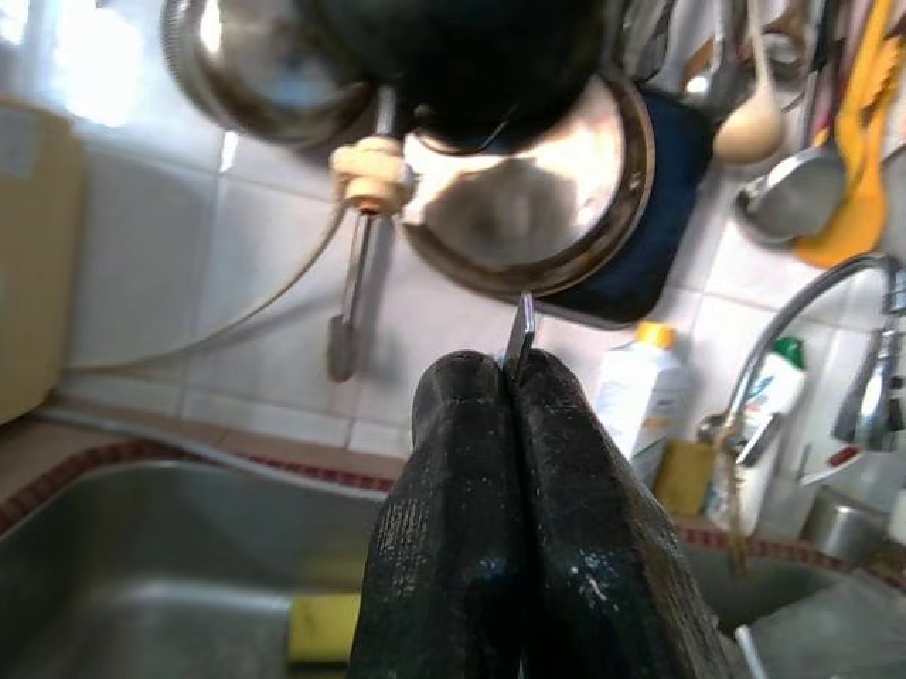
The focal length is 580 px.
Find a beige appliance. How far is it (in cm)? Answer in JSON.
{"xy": [43, 161], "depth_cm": 47.4}
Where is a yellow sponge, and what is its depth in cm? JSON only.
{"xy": [322, 618], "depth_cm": 56.1}
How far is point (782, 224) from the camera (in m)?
0.64
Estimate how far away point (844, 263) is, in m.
0.58
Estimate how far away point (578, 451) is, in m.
0.07
